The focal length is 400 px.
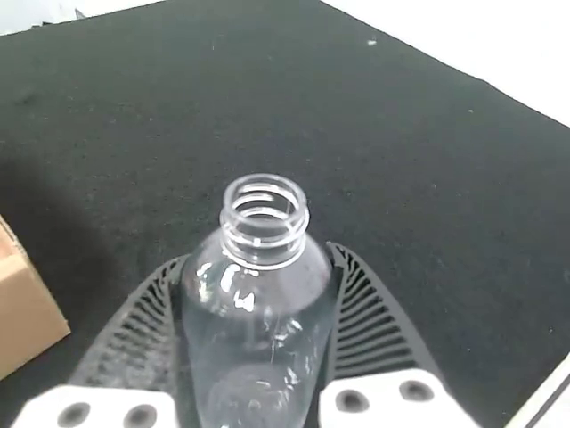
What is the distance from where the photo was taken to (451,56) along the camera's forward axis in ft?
1.323

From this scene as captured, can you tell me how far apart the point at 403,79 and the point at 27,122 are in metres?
0.296

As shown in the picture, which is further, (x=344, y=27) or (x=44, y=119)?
(x=344, y=27)

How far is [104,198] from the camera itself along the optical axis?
0.236 m

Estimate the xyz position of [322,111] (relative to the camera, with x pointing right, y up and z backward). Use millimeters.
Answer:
(33, 76, -313)

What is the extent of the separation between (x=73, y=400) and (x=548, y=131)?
35.9 cm

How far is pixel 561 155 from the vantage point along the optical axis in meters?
0.297

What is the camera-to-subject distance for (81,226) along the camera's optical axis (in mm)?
222

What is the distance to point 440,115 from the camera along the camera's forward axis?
1.052 feet

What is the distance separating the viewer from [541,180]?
27.7 cm

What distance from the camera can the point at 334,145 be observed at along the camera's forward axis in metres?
0.285

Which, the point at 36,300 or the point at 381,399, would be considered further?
the point at 36,300

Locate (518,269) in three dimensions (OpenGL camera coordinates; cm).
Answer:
(13.3, -3.3, -22.6)

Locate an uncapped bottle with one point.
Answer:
[264, 218]

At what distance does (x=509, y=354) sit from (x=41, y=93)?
34.0 centimetres

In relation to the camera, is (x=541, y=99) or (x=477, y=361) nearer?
(x=477, y=361)

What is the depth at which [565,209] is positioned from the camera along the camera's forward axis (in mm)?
259

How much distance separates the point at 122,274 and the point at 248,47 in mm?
254
